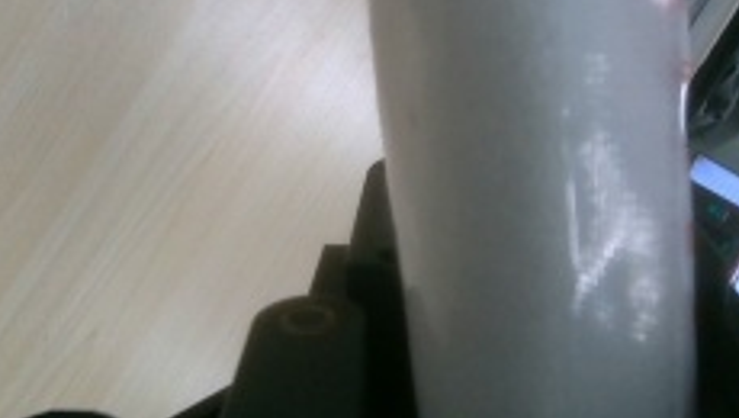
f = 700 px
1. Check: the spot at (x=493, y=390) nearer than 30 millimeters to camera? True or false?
false
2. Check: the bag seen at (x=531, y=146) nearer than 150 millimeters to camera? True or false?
true
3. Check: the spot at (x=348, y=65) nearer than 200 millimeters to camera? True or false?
false
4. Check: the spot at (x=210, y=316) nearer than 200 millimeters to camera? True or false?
false
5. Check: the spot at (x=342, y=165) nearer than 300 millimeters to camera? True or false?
false
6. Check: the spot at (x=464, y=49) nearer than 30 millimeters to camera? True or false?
false
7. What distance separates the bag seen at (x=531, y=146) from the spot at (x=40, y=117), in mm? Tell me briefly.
~212 millimeters
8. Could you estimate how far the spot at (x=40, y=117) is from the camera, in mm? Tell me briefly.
Roughly 234 millimeters from the viewpoint.
